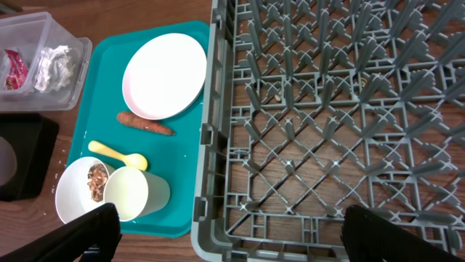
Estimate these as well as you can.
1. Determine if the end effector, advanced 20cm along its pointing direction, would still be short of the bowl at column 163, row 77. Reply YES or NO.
YES
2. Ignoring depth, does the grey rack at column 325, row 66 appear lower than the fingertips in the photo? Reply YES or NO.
NO
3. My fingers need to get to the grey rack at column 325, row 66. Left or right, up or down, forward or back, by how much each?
right: 14.0cm; up: 1.1cm; forward: 28.8cm
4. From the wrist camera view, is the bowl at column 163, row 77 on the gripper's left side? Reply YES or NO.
YES
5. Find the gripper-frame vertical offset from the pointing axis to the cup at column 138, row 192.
down: 15.3cm
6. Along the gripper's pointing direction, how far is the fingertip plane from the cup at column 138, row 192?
20.0cm
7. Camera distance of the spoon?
43.3cm
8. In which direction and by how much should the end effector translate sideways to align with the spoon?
left: 17.8cm
